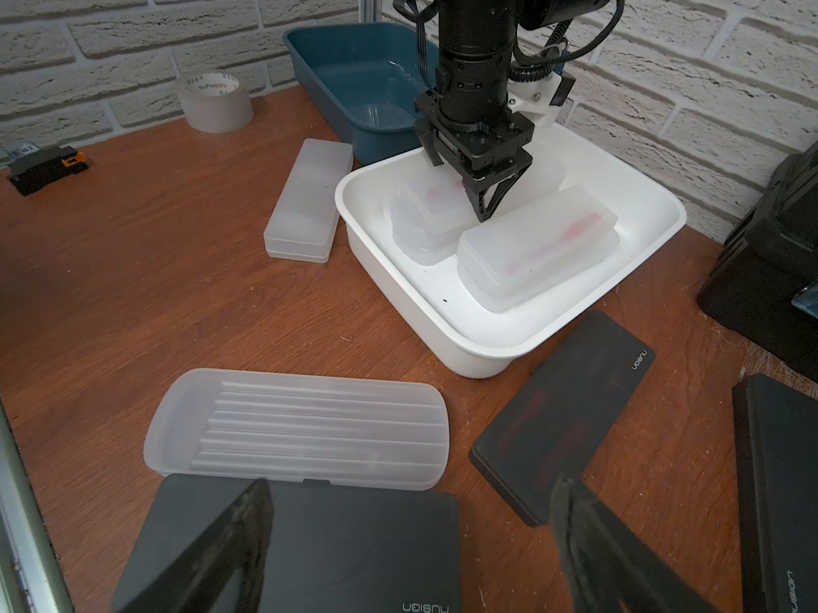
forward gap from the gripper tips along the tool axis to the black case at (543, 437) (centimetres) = 13.4
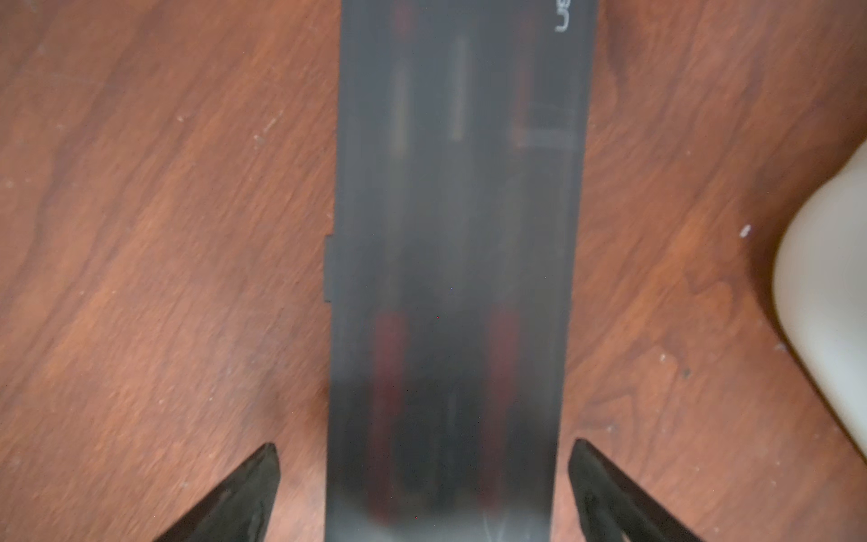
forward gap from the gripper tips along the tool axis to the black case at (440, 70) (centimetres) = 5.8
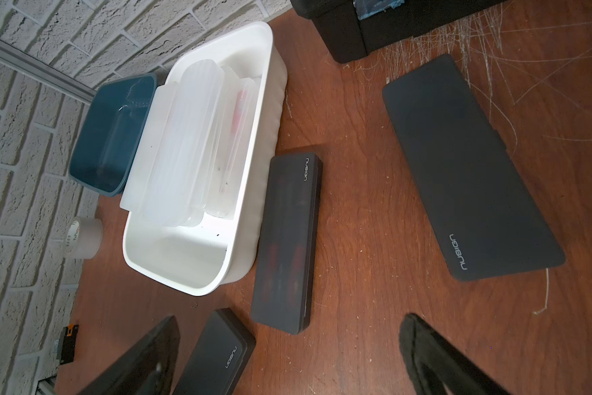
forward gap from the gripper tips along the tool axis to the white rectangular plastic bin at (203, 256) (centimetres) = 22.1
